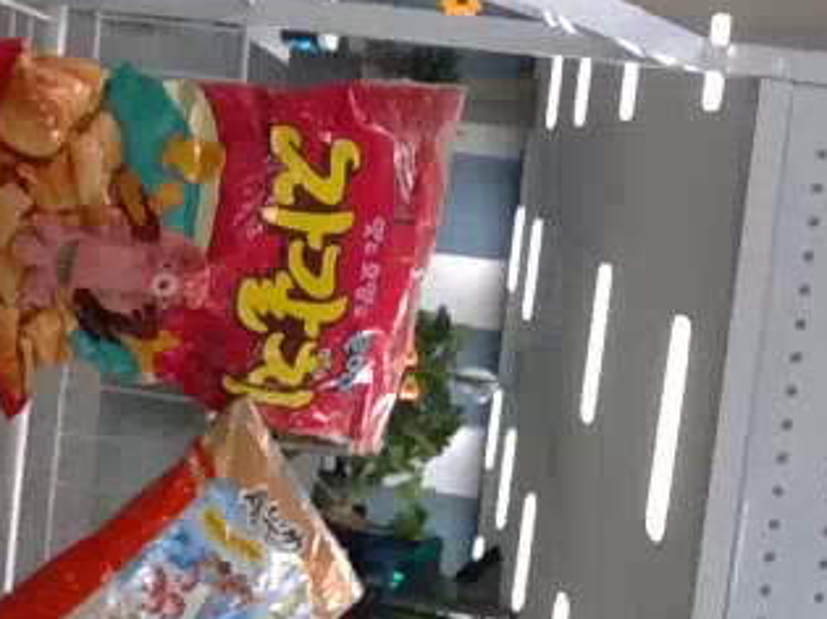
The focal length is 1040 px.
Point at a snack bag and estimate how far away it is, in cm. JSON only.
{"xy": [224, 242], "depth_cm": 41.5}
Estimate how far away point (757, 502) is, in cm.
48.5
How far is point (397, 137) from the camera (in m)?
0.459
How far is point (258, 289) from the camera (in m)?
0.419
